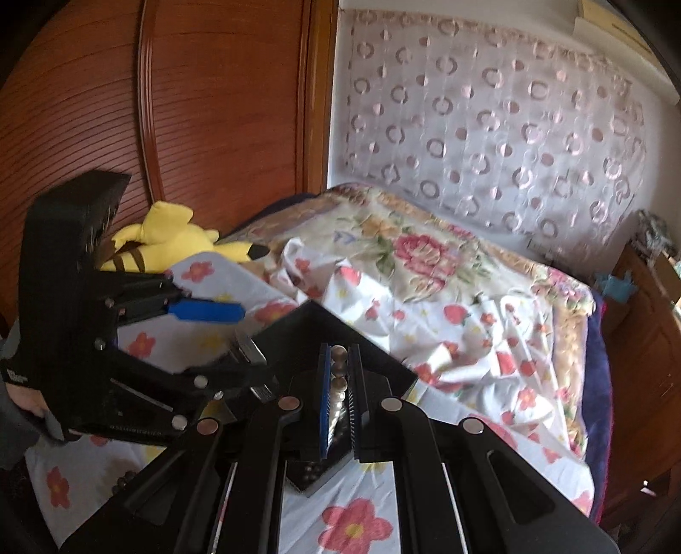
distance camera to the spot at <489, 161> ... 54.4 in
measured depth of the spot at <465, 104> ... 49.4 in
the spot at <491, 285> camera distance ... 31.9 in
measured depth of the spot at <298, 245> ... 31.2 in
